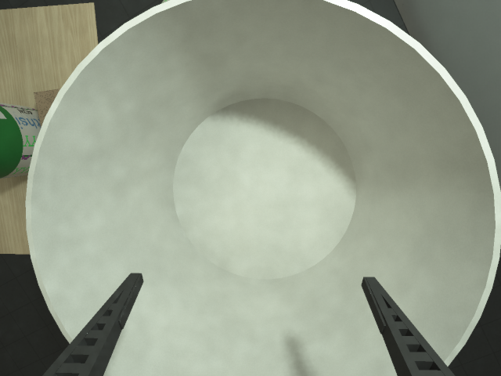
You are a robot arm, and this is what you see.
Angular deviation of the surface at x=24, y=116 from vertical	0°
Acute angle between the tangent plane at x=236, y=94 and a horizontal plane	79°
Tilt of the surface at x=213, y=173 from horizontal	0°
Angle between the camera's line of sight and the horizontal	80°
